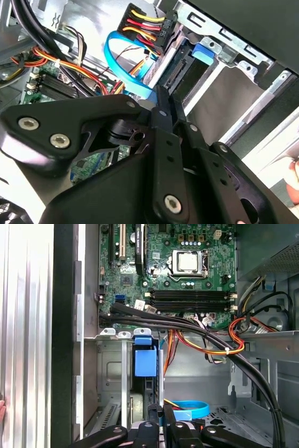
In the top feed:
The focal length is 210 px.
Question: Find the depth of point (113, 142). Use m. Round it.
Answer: Approximately 0.11 m.

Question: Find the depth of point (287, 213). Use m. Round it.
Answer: Approximately 0.09 m.

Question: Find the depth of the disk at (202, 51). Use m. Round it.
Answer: Approximately 0.16 m.

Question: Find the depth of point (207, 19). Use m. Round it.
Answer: Approximately 0.14 m.

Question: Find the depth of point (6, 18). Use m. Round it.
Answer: Approximately 0.20 m.

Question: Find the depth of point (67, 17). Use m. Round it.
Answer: Approximately 0.30 m.

